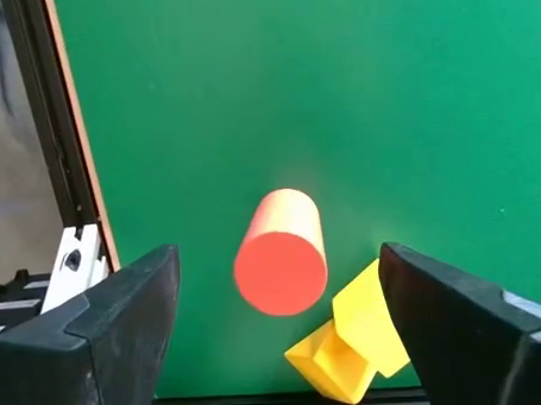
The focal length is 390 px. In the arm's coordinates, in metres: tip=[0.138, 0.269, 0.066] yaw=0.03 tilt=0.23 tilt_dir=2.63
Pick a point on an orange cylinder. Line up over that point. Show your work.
Orange cylinder: pixel (278, 264)
Where the gripper would land: (291, 242)
Gap right in the image ≈ -0.004 m
Gap up in the image ≈ -0.007 m
Image right, in the arm's axes = (cos(yaw), sin(yaw)) = (cos(0.03), sin(0.03)) = (1.000, 0.030)
Image up, in the arm's axes = (-sin(yaw), cos(yaw)) = (-0.030, 1.000)
Move = gap right × image right + gap up × image up = -0.004 × (1.000, 0.030) + (-0.007) × (-0.030, 1.000) = (-0.004, -0.007) m
Goal = tip + move = (0.138, 0.269) + (-0.004, -0.007) = (0.134, 0.262) m
Distance to move = √((-0.004)² + (-0.007)²) = 0.008 m
Already lined up (within 0.02 m)? 0.008 < 0.02, so yes
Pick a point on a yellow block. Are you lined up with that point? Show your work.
Yellow block: pixel (350, 331)
Where the gripper would land: (291, 242)
Gap right in the image ≈ 0.023 m
Gap up in the image ≈ -0.048 m
Image right, in the arm's axes = (cos(yaw), sin(yaw)) = (cos(0.03), sin(0.03)) = (1.000, 0.030)
Image up, in the arm's axes = (-sin(yaw), cos(yaw)) = (-0.030, 1.000)
Move = gap right × image right + gap up × image up = 0.023 × (1.000, 0.030) + (-0.048) × (-0.030, 1.000) = (0.024, -0.047) m
Goal = tip + move = (0.138, 0.269) + (0.024, -0.047) = (0.162, 0.222) m
Distance to move = √(0.024² + (-0.047)²) = 0.053 m
Lined up (within 0.02 m)? 0.053 ≥ 0.02, so no
